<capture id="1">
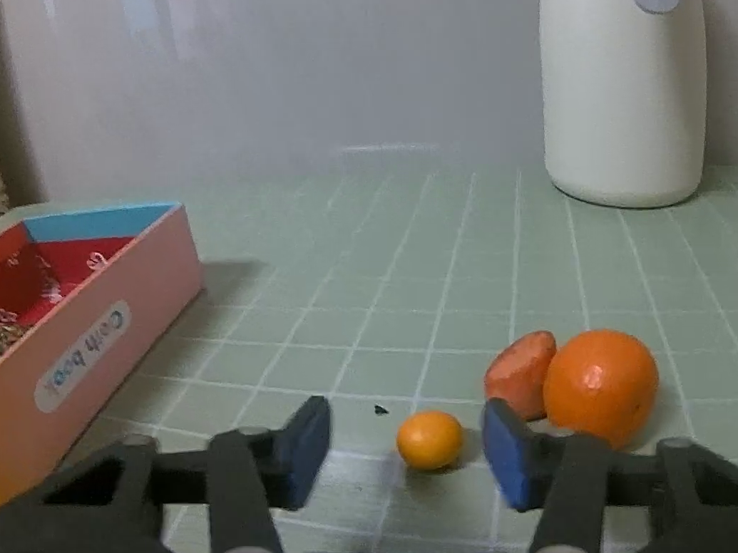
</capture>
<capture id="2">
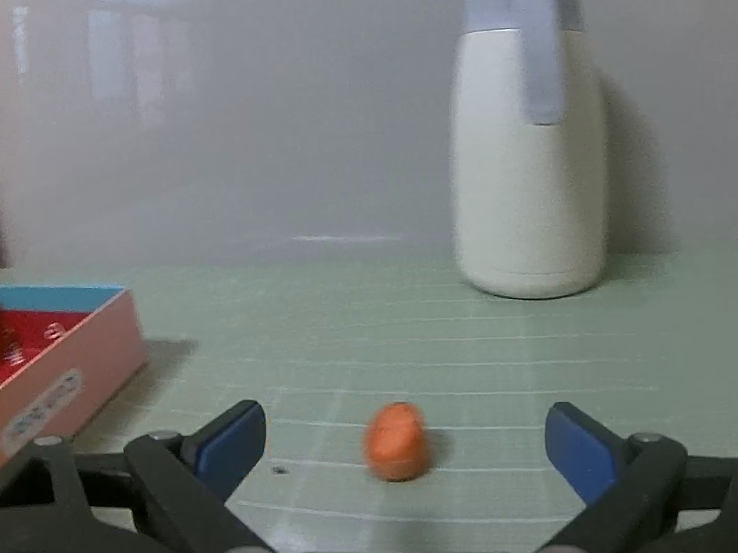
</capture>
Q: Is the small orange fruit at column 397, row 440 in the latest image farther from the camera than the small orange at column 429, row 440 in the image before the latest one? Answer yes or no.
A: yes
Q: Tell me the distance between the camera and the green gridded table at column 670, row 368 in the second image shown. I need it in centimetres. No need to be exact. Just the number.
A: 30
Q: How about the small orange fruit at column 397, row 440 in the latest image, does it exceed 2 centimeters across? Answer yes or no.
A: yes
